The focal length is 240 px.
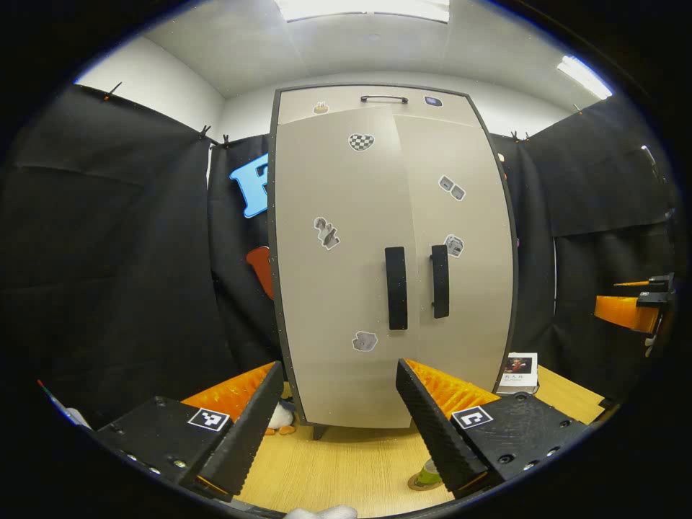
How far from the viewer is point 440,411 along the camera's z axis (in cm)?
7.6

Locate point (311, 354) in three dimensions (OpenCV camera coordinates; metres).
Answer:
(-0.061, 0.188, 0.374)

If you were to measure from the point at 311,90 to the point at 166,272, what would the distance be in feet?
2.810

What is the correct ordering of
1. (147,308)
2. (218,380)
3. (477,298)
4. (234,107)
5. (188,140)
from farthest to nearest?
(234,107), (218,380), (188,140), (147,308), (477,298)

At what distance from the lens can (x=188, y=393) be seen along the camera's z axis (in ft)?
2.194

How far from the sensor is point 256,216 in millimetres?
1022

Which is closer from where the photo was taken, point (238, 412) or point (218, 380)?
point (238, 412)

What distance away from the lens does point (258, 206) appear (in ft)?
3.330

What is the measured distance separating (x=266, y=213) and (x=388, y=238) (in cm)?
83.3

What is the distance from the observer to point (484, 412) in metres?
0.061

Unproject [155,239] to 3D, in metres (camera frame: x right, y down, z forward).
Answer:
(-0.721, -0.090, 0.661)

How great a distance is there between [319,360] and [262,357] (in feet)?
2.916

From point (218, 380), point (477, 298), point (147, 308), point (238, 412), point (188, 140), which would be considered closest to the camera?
point (238, 412)

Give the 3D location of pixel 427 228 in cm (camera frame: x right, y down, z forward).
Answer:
(14.1, -6.0, 38.2)

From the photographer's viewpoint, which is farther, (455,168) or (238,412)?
(455,168)

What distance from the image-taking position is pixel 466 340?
39.2 cm

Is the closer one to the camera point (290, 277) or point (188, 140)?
point (290, 277)

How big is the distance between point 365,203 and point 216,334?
3.290 ft

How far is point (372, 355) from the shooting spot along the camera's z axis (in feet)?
1.143

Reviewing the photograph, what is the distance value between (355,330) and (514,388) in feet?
1.921

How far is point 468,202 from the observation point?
1.269 feet

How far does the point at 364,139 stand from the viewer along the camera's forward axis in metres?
0.347

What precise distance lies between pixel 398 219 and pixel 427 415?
0.301 m
